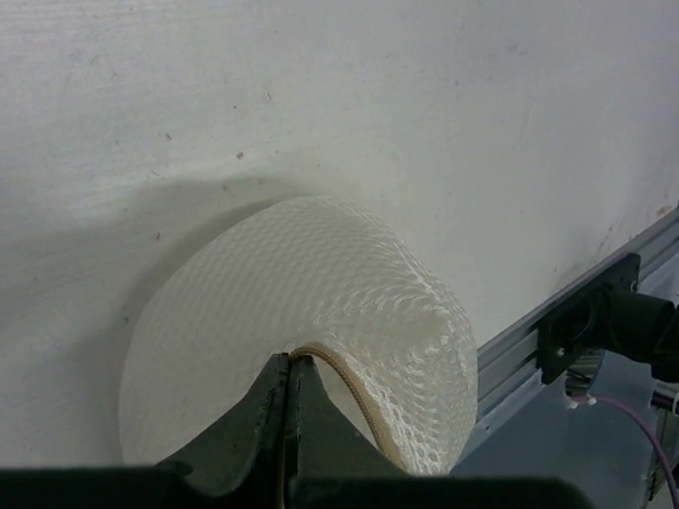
Depth of the bag seen at <318, 301> from the viewer? Reply in plain English.
Looks like 19.2 centimetres.
Depth of the surface at <61, 507> from the viewer? Reply in plain English.
Looks like 3.0 centimetres.
Depth of the surface at <115, 195> from the viewer? Reply in plain English.
Looks like 18.9 centimetres.
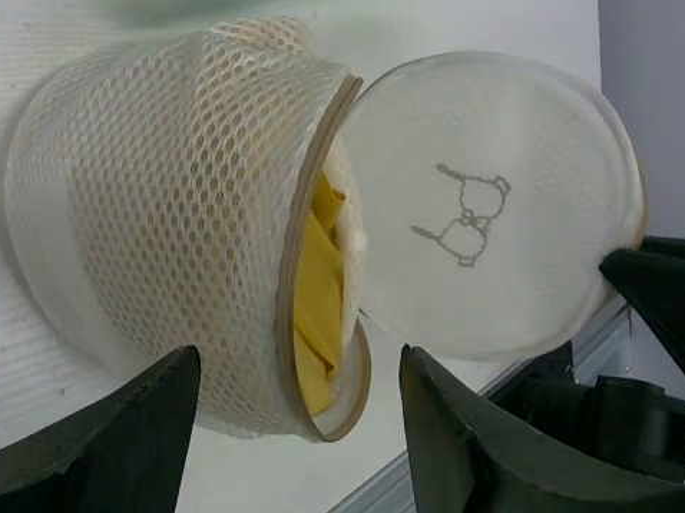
Depth of the surface at <622, 285> from the viewer? Reply in plain English.
Looks like 25.9 centimetres.
Depth of the small dark emblem seen at <465, 215> from the viewer? Reply in plain English.
Looks like 28.2 centimetres.
Depth of the surface at <141, 187> from the viewer? Reply in plain English.
Looks like 18.6 centimetres.
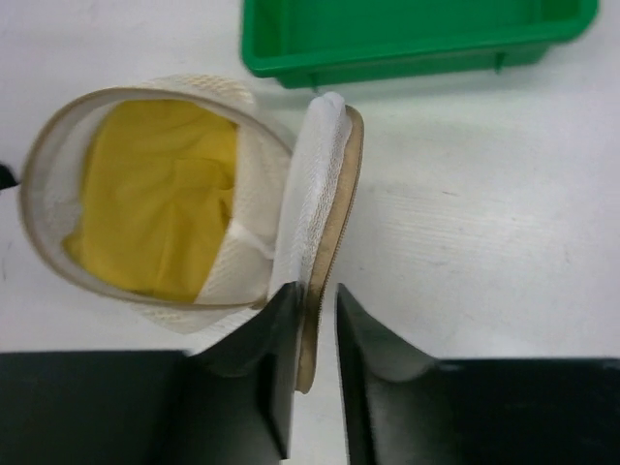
Depth of the surface at <28, 195> from the viewer? Reply in plain English.
Looks like 22.1 centimetres.
Depth of the yellow garment seen at <155, 194> from the viewer? Reply in plain English.
Looks like 25.6 centimetres.
Depth of the surface at <199, 321> from the viewer? Reply in plain English.
Looks like 26.1 centimetres.
